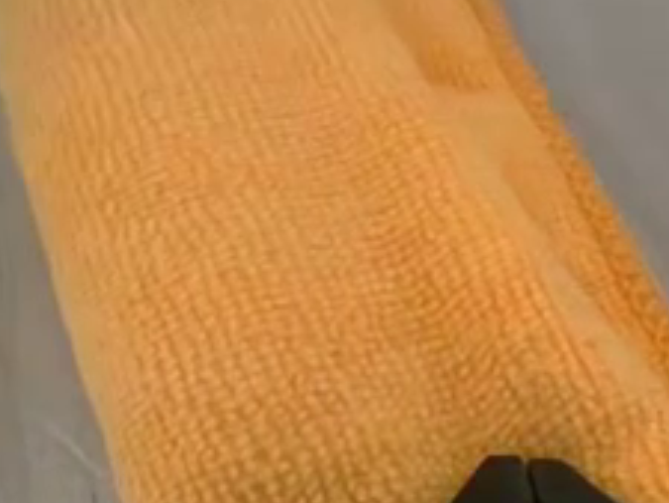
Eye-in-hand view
In this picture, how far from the camera is the surface at 456,72?
A. 12 in
B. 6 in
B. 6 in
Is the surface at 441,459 nearer than 9.7 in to the camera or not?
A. Yes
B. No
A. Yes
Checking: how far is the surface at 480,180 from the surface at 557,7?
A. 2 in
B. 1 in
A. 2 in
